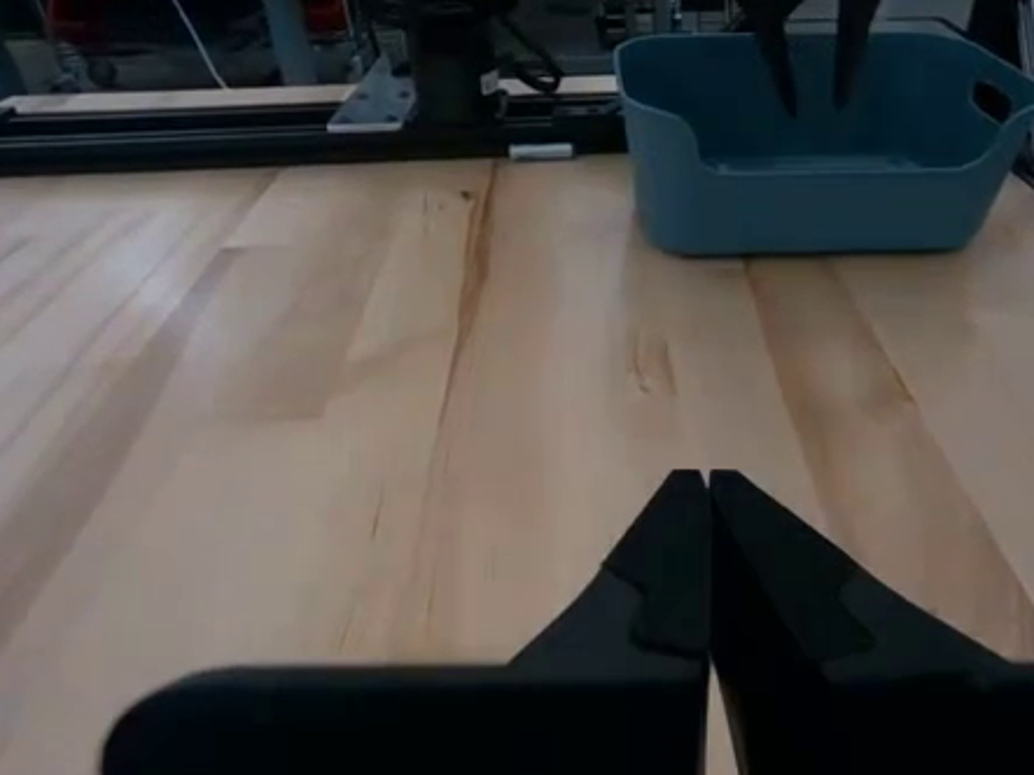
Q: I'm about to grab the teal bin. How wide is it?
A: about 18.6 cm
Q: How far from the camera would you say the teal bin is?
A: about 36.2 cm
